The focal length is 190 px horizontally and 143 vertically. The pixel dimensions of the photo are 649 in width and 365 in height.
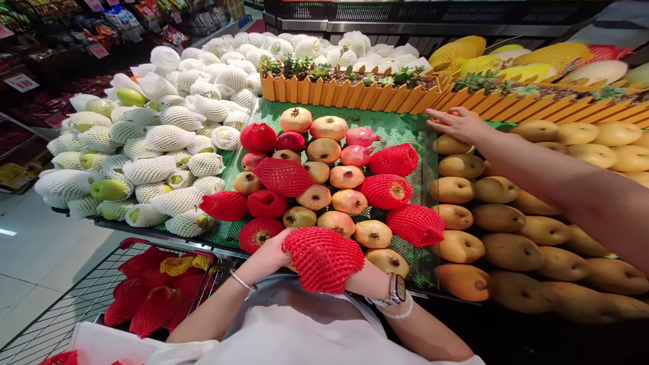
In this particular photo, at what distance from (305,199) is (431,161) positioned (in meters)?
0.400

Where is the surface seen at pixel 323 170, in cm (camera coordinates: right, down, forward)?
(-0.5, -4.0, 48.5)

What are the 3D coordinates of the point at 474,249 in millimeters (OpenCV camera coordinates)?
(299, 185, 469)

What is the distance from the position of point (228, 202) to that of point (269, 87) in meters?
0.494

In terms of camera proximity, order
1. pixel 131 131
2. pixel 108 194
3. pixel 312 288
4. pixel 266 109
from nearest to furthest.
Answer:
1. pixel 312 288
2. pixel 108 194
3. pixel 131 131
4. pixel 266 109

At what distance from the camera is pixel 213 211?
355 mm

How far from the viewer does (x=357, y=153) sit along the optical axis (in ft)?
1.677

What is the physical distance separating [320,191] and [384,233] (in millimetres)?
178

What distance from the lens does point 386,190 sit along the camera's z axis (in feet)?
1.474

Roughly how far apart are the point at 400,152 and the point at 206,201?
458 millimetres

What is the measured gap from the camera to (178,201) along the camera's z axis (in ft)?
1.333

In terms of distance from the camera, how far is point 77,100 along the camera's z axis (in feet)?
1.518

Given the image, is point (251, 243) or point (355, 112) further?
point (355, 112)

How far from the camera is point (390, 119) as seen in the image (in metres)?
0.652

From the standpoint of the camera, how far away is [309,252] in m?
0.268

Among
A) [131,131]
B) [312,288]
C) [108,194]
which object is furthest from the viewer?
[131,131]

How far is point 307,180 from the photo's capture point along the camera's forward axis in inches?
17.02

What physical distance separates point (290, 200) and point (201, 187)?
0.243 metres

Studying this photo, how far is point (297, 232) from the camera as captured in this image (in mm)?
312

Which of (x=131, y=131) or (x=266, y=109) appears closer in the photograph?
(x=131, y=131)

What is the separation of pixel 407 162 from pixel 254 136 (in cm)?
36.6

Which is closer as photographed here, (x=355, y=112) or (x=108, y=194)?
(x=108, y=194)

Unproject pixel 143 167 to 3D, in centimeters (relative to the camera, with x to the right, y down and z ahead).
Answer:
(-44.6, -4.9, 38.5)
